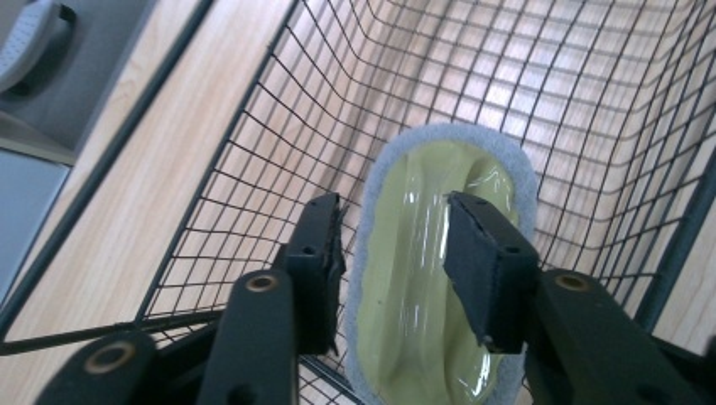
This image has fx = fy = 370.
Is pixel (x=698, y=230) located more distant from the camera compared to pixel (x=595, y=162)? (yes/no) No.
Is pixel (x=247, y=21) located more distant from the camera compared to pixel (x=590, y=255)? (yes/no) Yes.
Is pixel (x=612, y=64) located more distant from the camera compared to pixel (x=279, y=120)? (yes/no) No.
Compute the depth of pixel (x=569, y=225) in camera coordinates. 6.5 inches.
